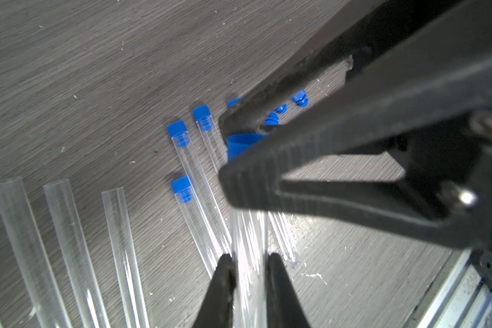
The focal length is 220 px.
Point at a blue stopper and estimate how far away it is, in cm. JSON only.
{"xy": [180, 186], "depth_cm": 19.3}
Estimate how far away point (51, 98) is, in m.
0.18
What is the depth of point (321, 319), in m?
0.22
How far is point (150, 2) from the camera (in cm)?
21.3
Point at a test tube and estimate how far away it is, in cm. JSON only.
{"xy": [59, 195], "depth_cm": 17.2}
